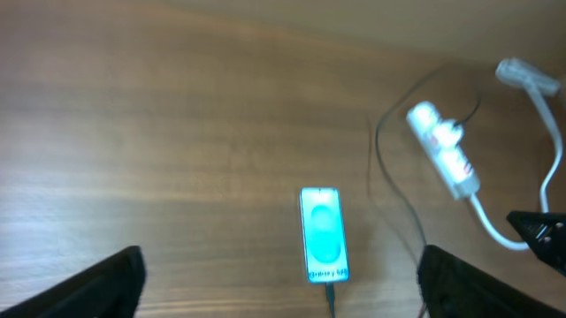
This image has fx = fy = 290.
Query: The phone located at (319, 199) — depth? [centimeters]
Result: It's 48.2 cm away.
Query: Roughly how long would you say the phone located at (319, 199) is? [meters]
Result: Maybe 0.148 m.
